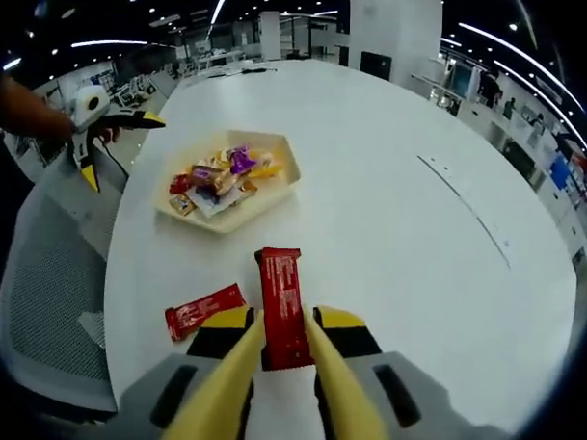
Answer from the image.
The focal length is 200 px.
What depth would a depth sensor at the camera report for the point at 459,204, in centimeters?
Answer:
26.5
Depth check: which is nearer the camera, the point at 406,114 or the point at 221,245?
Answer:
point at 221,245
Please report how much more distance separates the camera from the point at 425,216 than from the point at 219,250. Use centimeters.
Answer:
3.3
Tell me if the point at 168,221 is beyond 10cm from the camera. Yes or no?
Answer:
Yes
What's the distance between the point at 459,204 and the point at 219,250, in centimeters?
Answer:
38.0
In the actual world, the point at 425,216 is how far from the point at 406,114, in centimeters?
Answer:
46.8
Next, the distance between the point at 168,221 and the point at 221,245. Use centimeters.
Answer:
9.6
